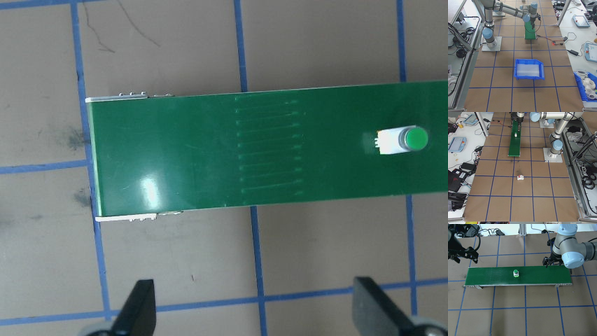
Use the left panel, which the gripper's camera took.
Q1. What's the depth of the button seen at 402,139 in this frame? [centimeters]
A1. 37.6

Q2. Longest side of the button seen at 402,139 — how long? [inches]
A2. 2.5

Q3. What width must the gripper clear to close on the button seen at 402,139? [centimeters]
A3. 3.0

